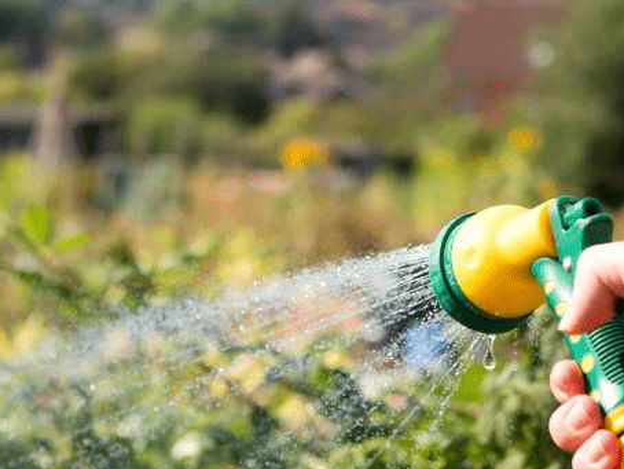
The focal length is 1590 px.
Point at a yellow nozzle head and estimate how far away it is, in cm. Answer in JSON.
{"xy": [492, 266], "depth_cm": 71.7}
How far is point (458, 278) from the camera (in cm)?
73.0
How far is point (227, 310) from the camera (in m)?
0.917
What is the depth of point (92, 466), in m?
0.915
